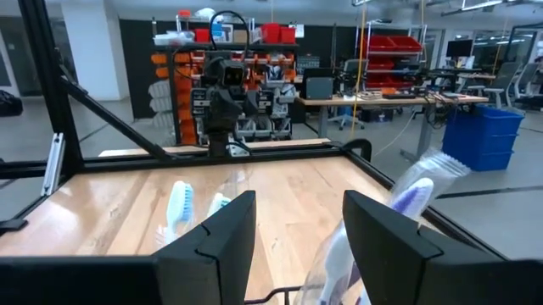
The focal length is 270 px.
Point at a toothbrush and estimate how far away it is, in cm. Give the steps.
Pixel: (180, 210)
Endpoints: (166, 212), (192, 213)
Size in pixels = sqrt((192 - 166)^2 + (213 - 212)^2) = 26 px
True size: about 1.9 cm
Distance from the camera = focal length * true size / size in pixels = 270 * 1.9 / 26 = 19.7 cm
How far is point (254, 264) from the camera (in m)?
0.384
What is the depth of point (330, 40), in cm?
515.9
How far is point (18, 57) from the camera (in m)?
4.632
